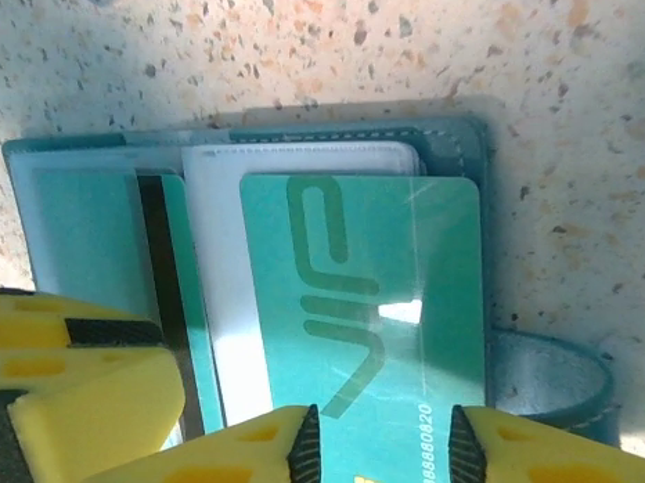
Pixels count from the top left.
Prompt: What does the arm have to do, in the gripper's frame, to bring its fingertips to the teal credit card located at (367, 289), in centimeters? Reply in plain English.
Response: 0.3 cm left, 1.4 cm up and 2.4 cm forward in the gripper frame.

